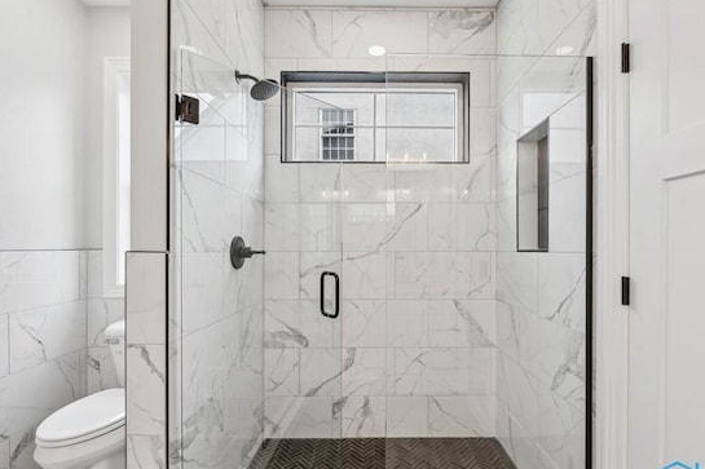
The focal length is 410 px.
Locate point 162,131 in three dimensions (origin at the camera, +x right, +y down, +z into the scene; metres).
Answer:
(-0.67, -0.36, 1.50)

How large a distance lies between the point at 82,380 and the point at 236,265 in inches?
55.5

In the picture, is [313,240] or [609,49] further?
[313,240]

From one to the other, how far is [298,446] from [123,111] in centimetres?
223

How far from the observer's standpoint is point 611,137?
134 cm

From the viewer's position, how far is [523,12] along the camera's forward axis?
215 cm

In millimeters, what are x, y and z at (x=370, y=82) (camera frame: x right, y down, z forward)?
(126, -1006, 2748)

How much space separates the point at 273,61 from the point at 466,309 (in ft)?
6.61

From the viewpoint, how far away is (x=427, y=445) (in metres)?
1.68

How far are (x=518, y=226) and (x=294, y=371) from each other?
4.13ft

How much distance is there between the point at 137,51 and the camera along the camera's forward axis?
1.51 meters

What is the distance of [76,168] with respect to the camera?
2.52 metres

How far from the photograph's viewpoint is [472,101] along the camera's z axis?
1.68m

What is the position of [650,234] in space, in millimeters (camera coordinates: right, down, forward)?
(877, 1, 1162)

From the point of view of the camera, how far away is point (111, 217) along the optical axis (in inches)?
102

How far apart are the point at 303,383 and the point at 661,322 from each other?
1544 millimetres

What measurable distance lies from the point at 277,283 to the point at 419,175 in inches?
34.0

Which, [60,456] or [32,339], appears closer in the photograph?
[60,456]

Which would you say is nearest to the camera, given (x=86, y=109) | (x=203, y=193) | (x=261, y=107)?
(x=203, y=193)

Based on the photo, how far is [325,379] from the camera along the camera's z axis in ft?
6.89

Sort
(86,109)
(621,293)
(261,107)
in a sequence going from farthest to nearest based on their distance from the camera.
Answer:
(86,109)
(261,107)
(621,293)

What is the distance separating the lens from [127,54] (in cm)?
260

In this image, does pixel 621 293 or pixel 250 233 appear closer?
pixel 621 293
